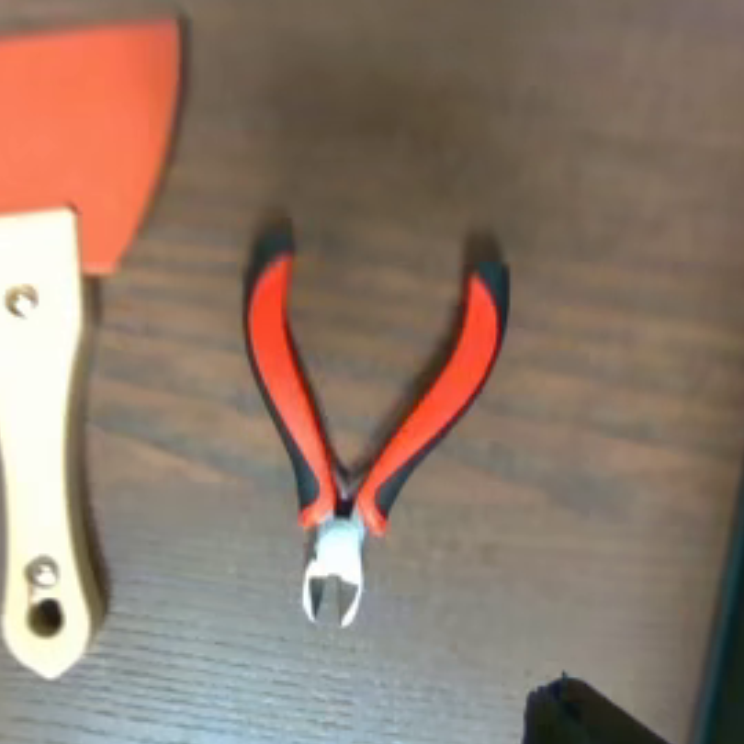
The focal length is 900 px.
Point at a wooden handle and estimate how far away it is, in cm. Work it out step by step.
Position in the image: (20, 249)
Opposite edges: (16, 216), (49, 677)
Apparent size = √((49 − 16)² + (677 − 216)²) = 462 px
Physical size ≈ 12.9 cm
Depth = focal length × physical size ÷ apparent size = 900 × 12.9 ÷ 462 = 25.1 cm
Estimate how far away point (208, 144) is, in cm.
26.6
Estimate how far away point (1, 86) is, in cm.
25.8
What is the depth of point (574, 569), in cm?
25.0
